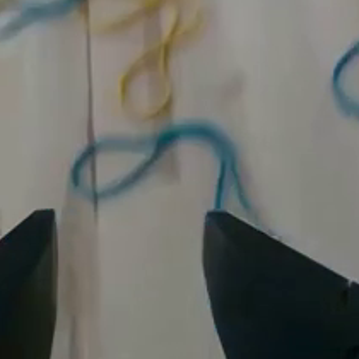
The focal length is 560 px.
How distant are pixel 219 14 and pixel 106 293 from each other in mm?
158

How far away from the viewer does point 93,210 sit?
0.277 metres

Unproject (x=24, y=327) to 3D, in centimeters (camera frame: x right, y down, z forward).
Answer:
(-2.1, 2.0, 7.3)

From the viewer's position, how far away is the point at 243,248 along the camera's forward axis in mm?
92

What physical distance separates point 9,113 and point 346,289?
271 mm

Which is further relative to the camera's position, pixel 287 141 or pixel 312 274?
pixel 287 141

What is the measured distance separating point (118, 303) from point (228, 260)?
0.562 ft

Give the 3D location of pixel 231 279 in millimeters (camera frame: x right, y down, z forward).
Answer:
(8, 16, 94)

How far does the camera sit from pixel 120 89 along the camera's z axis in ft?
0.986

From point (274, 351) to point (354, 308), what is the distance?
0.014m

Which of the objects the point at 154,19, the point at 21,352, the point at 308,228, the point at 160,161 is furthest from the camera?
the point at 154,19

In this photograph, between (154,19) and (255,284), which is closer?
(255,284)

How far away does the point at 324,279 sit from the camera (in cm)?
8.1

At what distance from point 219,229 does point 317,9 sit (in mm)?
219

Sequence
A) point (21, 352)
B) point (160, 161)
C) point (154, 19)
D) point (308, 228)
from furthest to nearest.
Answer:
point (154, 19) > point (160, 161) > point (308, 228) > point (21, 352)

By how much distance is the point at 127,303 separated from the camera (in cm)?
25.6

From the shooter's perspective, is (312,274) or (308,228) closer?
(312,274)

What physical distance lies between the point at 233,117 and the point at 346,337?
0.710 ft

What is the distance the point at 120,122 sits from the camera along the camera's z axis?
293 millimetres

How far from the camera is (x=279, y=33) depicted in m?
0.289

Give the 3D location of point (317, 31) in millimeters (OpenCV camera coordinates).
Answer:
(66, -73, 284)

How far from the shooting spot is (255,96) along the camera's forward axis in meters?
0.279

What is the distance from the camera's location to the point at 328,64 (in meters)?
0.275
